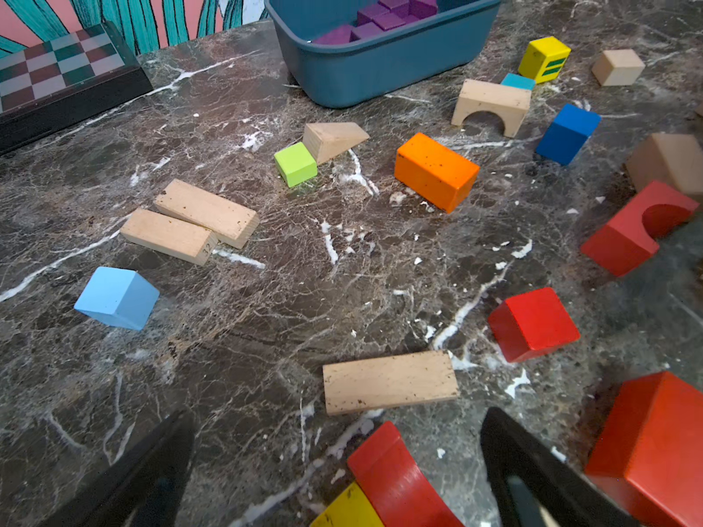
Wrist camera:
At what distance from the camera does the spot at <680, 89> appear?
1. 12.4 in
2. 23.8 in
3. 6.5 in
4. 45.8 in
1.
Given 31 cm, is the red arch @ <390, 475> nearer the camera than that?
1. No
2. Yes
2.
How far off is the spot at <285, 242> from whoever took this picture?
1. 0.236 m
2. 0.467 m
1.
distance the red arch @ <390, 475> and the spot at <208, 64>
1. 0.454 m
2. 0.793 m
1.
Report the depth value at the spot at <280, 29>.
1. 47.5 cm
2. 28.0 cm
2.
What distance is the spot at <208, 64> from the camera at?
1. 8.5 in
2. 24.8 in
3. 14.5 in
3.
